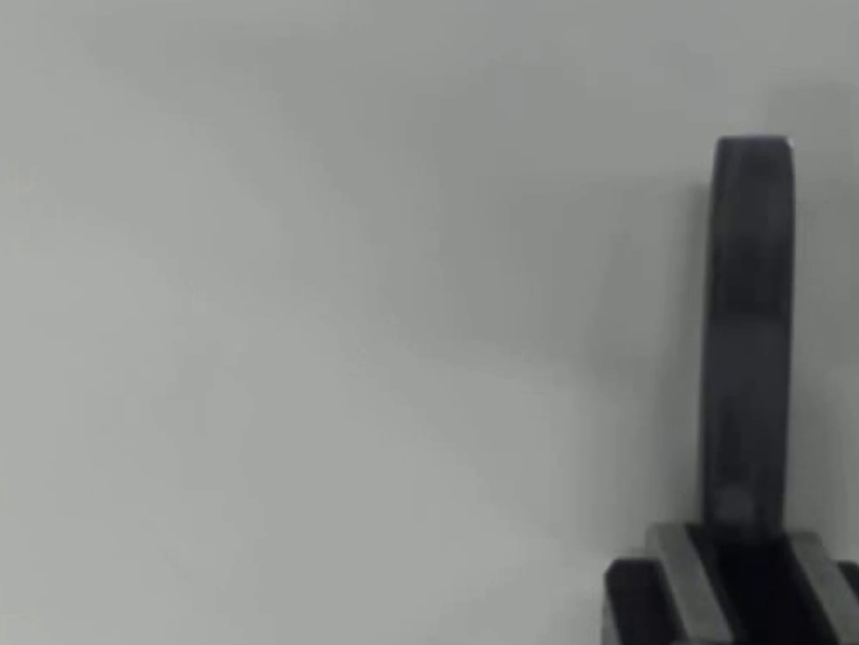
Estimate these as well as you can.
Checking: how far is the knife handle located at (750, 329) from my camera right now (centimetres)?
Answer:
15.7 centimetres
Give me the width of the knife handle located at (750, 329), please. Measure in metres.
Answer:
0.012 metres
